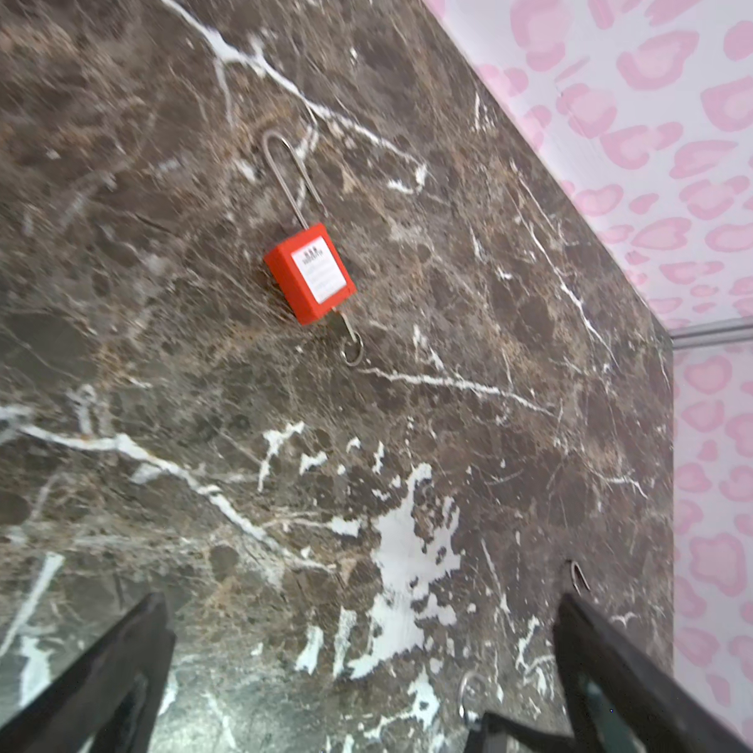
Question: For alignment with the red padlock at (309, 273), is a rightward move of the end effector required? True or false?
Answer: False.

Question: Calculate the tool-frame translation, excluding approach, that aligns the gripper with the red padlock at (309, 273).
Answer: Left by 26 mm, up by 27 mm.

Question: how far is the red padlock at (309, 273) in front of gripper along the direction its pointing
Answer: ~187 mm.

